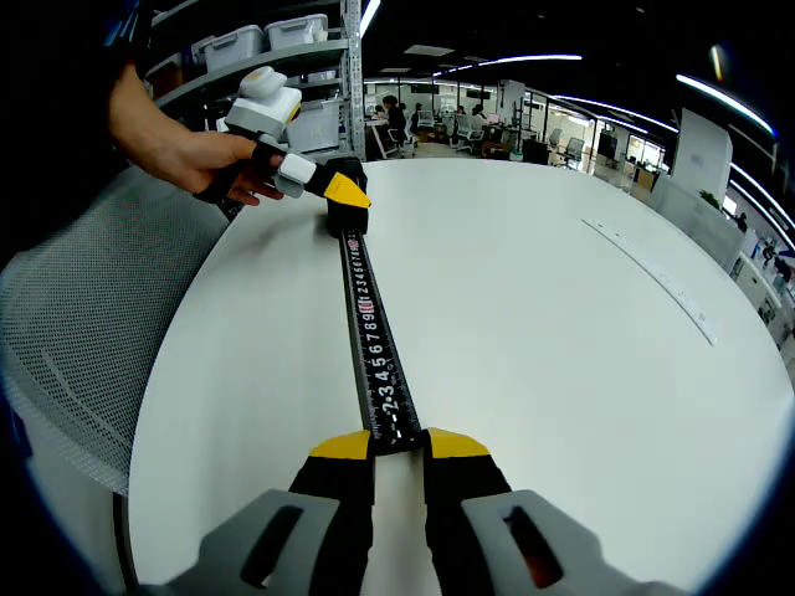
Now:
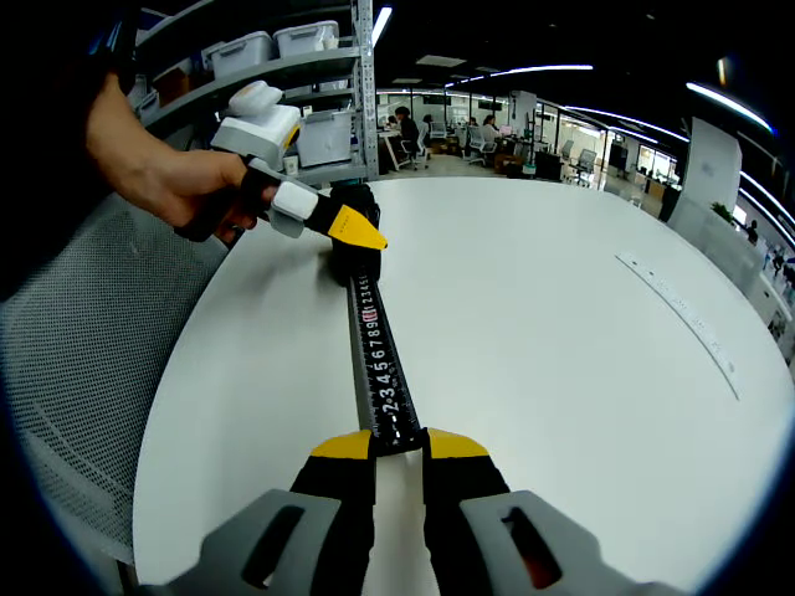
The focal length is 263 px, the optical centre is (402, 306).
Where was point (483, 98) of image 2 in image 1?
[471, 87]
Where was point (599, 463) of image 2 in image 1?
[560, 366]
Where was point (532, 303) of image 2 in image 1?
[496, 248]
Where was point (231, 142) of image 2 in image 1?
[243, 120]
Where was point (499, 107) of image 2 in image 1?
[488, 96]
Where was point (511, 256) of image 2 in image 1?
[480, 216]
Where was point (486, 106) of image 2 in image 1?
[474, 95]
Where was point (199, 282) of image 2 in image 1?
[203, 249]
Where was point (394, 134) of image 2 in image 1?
[381, 123]
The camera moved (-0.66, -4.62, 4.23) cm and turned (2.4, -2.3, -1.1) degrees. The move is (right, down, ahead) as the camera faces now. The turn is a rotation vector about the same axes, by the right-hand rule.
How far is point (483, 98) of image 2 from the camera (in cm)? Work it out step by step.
Match in image 1: (471, 87)
Lens distortion: too large to triangulate
Estimated depth ≈ 450.0 cm
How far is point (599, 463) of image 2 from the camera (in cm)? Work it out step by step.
Match in image 1: (560, 366)
Lens distortion: too large to triangulate
Estimated depth ≈ 10.4 cm
